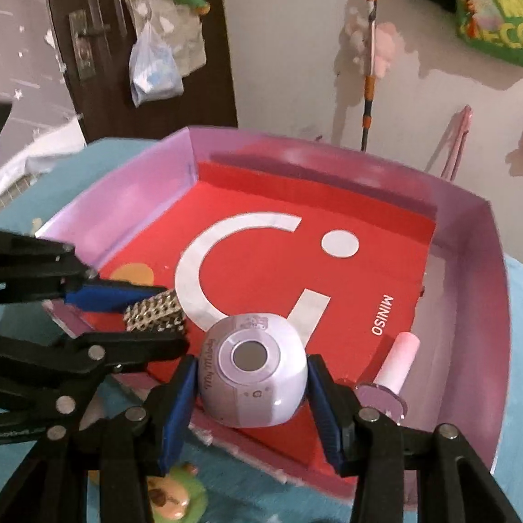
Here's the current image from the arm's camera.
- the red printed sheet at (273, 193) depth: 26.3 cm.
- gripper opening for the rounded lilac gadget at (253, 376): 4.4 cm.
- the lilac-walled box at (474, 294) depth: 15.2 cm.
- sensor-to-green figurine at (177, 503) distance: 9.9 cm.
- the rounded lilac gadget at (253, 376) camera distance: 10.2 cm.
